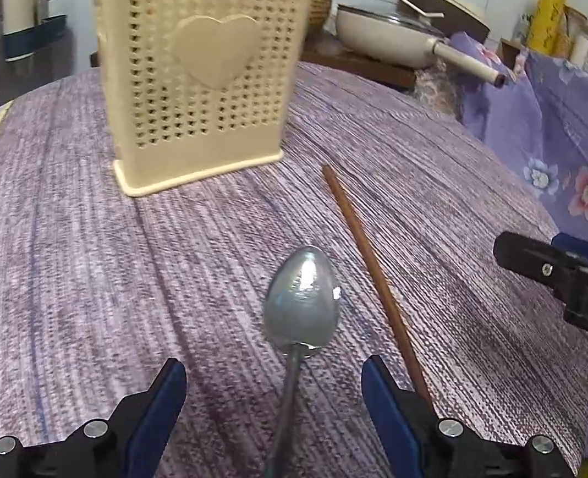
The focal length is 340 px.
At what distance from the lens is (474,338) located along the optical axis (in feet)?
0.554

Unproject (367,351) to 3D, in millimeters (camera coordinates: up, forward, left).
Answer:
(-53, 154, -36)

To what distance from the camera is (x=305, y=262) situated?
162mm

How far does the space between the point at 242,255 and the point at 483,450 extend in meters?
0.155

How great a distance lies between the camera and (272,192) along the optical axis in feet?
0.784

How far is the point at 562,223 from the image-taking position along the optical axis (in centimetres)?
67.3

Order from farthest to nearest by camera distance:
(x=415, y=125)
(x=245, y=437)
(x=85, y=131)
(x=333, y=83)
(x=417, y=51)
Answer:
(x=417, y=51) > (x=333, y=83) > (x=415, y=125) > (x=85, y=131) > (x=245, y=437)

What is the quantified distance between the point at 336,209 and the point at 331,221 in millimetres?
15

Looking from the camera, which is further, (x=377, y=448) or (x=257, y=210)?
(x=257, y=210)

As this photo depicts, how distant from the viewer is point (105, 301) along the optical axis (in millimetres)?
151

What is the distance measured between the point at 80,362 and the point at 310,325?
0.109m

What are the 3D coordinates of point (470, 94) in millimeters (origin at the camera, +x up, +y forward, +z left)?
(349, 669, -416)

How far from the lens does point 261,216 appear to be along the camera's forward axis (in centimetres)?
21.7

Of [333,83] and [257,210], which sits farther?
[333,83]

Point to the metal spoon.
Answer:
(301, 291)

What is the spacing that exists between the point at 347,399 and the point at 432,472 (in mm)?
78

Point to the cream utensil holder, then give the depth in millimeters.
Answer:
(199, 88), 193 millimeters

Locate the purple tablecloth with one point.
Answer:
(54, 264)

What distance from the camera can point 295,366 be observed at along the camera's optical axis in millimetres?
140

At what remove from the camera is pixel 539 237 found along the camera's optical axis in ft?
0.869
